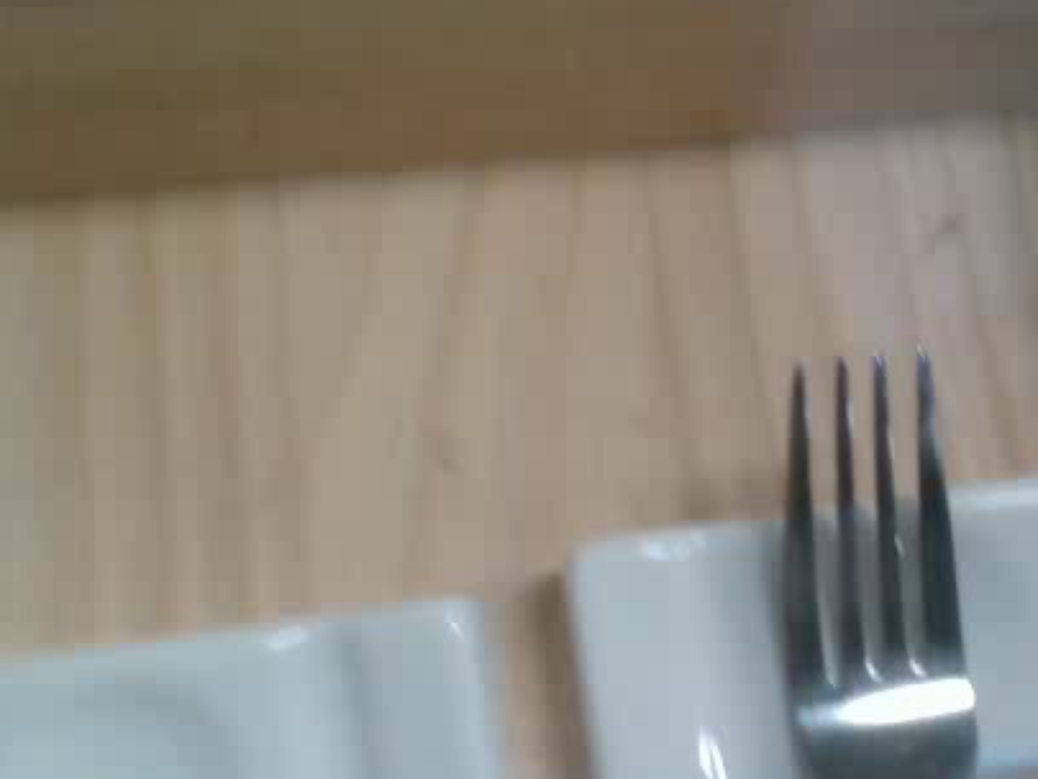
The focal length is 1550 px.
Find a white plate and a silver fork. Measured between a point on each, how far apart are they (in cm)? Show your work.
White plate: pixel (247, 777), depth ~ 22.3 cm
Silver fork: pixel (885, 713), depth ~ 22.4 cm
Difference across the image ~ 9.2 cm
Depth difference = 22.4 - 22.3 = 0.1 cm
Distance = sqrt(difference across the image**2 + depth difference**2) = sqrt(9.2**2 + 0.1**2) = 9.2 cm
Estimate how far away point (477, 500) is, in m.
0.252
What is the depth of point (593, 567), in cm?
23.1
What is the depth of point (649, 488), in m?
0.254
